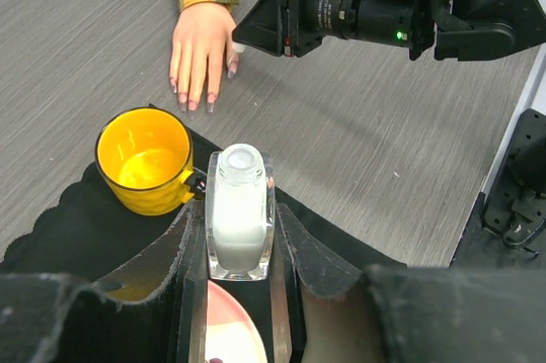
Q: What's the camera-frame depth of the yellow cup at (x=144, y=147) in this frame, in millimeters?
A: 434 millimeters
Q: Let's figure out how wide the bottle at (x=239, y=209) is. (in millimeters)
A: 20 millimeters
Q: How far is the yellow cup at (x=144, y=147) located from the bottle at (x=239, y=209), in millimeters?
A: 341 millimeters
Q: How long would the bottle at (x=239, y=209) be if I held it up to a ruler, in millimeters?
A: 42 millimeters
